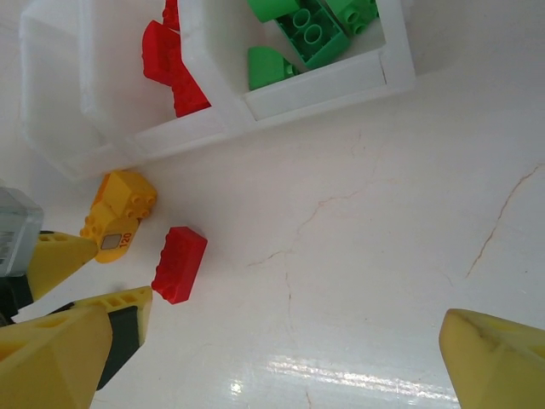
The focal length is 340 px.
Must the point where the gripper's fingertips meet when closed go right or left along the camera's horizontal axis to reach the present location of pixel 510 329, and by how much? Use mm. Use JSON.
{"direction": "right", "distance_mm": 55}

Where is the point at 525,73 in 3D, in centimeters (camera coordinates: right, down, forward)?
(14.1, -7.3, 18.4)

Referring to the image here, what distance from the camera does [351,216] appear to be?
23.4 cm

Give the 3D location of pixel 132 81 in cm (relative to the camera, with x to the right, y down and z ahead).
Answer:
(-12.5, -11.1, 30.1)

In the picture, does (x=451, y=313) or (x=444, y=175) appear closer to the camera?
(x=451, y=313)

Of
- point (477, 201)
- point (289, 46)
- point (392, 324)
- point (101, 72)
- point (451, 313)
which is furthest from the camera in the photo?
point (101, 72)

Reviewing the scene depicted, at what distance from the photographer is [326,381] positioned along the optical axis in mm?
241

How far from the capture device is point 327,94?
0.682 feet

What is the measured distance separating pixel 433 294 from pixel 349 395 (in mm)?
94

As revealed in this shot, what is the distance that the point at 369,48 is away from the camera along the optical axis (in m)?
0.226

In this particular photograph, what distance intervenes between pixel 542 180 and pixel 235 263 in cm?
21.7

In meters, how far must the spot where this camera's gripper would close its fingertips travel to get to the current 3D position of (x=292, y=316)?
0.172

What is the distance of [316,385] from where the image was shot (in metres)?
0.245

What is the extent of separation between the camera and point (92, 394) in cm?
8.8

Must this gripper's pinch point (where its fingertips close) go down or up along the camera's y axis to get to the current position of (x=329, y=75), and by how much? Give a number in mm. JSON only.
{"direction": "up", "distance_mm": 111}

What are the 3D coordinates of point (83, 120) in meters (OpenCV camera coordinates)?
(-0.216, -0.096, 0.381)

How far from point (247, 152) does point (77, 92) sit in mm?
238

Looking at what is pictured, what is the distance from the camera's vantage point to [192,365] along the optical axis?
311 mm

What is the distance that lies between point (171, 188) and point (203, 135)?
9.0cm

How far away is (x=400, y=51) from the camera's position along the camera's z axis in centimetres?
17.5

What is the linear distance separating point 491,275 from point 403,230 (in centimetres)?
5.4

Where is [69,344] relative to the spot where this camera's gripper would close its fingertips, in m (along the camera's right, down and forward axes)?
(-0.048, -0.001, -0.017)

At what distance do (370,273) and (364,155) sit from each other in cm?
8.0

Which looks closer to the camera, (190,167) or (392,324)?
(392,324)

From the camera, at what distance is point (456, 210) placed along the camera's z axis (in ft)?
0.656

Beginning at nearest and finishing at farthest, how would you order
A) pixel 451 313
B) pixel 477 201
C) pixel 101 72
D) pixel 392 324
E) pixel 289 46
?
pixel 451 313
pixel 477 201
pixel 392 324
pixel 289 46
pixel 101 72

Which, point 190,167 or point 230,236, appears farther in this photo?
point 190,167
